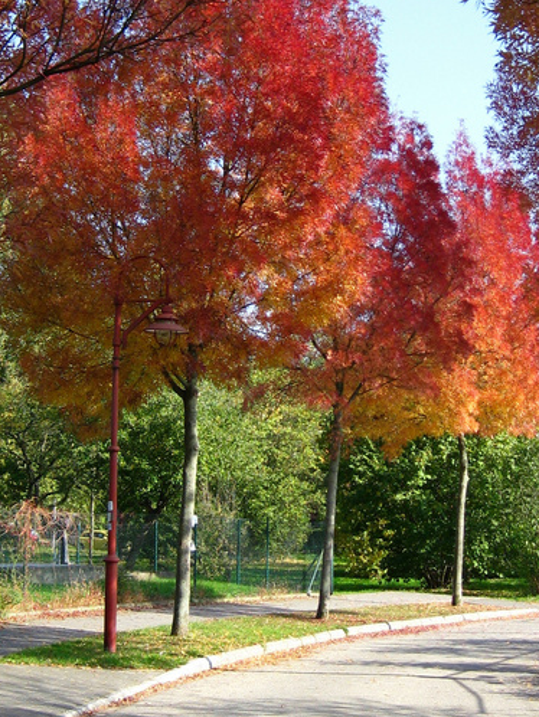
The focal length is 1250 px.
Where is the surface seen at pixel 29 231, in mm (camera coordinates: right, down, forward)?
(-2369, -1264, 12333)

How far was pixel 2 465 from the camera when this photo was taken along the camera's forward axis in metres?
31.0

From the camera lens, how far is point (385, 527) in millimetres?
36108

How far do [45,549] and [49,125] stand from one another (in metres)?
22.4

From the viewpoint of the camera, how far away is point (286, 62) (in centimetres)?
1703

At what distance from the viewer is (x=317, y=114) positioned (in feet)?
55.9

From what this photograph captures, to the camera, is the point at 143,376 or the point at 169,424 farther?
the point at 169,424

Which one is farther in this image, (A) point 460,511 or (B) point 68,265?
(A) point 460,511

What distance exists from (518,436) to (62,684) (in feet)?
71.0

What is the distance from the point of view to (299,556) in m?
36.8

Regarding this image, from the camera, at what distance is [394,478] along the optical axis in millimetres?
35416

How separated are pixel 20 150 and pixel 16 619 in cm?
1338

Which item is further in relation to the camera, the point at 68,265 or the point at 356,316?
the point at 356,316

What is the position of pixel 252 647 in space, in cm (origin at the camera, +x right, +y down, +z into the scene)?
(-24, 427, 1866)

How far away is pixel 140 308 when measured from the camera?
55.5 feet

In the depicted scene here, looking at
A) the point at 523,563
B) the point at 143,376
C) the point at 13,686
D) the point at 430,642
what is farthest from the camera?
the point at 523,563

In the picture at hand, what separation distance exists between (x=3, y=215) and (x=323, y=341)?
43.9 ft

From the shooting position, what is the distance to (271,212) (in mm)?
16795

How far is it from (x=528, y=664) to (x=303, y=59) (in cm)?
923

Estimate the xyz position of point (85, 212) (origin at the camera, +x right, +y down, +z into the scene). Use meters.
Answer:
(-2.43, -1.94, 16.48)

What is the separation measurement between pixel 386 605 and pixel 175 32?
756 inches

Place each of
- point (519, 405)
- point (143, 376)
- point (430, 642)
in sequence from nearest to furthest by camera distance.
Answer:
point (143, 376), point (430, 642), point (519, 405)

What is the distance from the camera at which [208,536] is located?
3225cm
